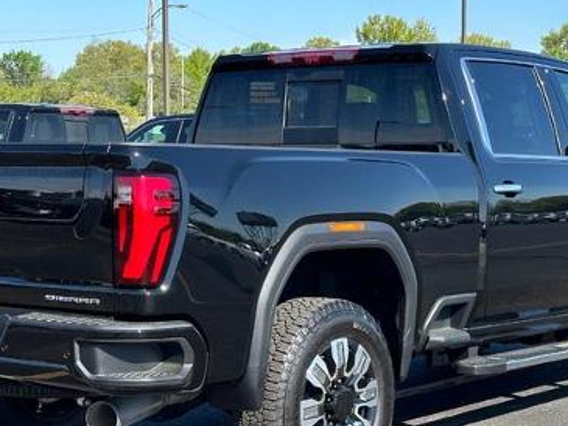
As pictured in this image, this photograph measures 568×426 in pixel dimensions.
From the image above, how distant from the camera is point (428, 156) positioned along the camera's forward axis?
216 inches

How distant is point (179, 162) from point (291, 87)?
2.20 m

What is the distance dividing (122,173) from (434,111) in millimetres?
2161

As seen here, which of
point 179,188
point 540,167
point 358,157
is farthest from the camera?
point 540,167

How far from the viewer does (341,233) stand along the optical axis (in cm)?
488

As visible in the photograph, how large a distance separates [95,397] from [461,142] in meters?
2.30

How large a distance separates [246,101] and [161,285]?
253 centimetres

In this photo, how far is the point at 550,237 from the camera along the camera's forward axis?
6147 mm

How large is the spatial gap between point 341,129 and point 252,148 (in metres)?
1.50

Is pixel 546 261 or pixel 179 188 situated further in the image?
pixel 546 261

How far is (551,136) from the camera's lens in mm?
6454

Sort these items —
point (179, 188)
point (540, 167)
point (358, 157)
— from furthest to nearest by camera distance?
point (540, 167) > point (358, 157) > point (179, 188)

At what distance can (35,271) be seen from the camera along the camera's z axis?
4.42 meters

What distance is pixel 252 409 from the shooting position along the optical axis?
15.1 feet

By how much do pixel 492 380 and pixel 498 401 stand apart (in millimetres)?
738

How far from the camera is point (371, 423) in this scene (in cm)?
515

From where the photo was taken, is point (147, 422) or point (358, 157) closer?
point (358, 157)

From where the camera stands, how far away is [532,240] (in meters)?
6.03

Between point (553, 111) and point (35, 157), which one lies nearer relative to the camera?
point (35, 157)

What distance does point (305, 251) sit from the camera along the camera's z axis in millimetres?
4716

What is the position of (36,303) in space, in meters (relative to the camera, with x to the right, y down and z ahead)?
(-0.92, 0.34, 4.41)

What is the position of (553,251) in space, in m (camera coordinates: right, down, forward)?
(1.40, 0.20, 6.19)

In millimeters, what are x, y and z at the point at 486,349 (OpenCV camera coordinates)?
(1094, 736, 6400)
